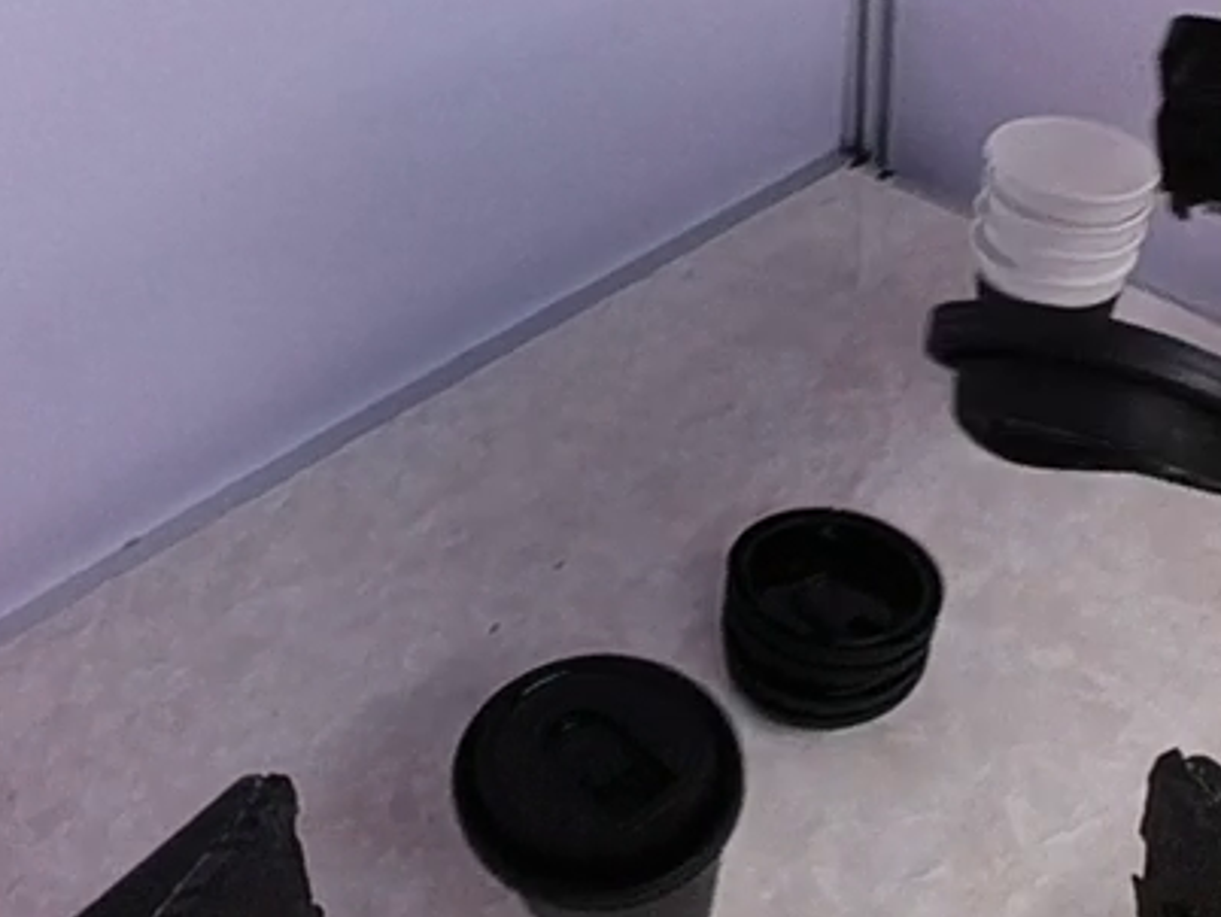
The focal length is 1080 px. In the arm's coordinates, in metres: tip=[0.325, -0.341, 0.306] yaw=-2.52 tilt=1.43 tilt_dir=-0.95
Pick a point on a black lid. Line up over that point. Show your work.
Black lid: pixel (596, 772)
Going straight down, the gripper lands: below the image
Error right in the image ≈ -0.038 m
Error up in the image ≈ 0.117 m
Image right, in the arm's axes = (cos(yaw), sin(yaw)) = (cos(-2.52), sin(-2.52)) = (-0.813, -0.582)
Image up, in the arm's axes = (-sin(yaw), cos(yaw)) = (0.582, -0.813)
Move = error right × image right + error up × image up = -0.038 × (-0.813, -0.582) + 0.117 × (0.582, -0.813) = (0.099, -0.073) m
New position = tip + move = (0.325, -0.341) + (0.099, -0.073) = (0.424, -0.414) m
Distance to move = √(0.099² + (-0.073)²) = 0.123 m
Lined up before moving (within 0.02 m)? 0.123 ≥ 0.02, so no
